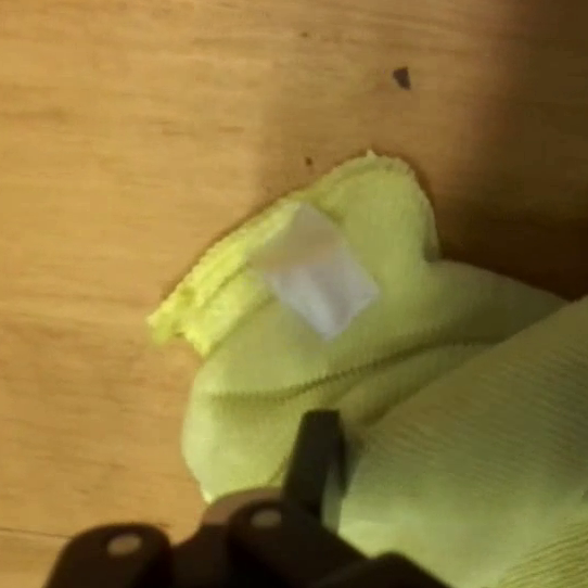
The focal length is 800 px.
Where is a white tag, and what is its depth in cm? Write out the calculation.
Position in the image: (308, 267)
Edge pixels: (277, 233), (358, 312)
Apparent size = √((358 − 277)² + (312 − 233)²) = 113 px
Actual size ≈ 2.5 cm
Distance = focal length × actual size / apparent size = 800 × 2.5 / 113 = 17.7 cm
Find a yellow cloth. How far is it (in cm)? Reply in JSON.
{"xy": [559, 421], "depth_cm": 15.8}
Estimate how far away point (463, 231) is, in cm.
17.8
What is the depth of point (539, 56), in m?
0.159
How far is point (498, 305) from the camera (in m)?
0.178
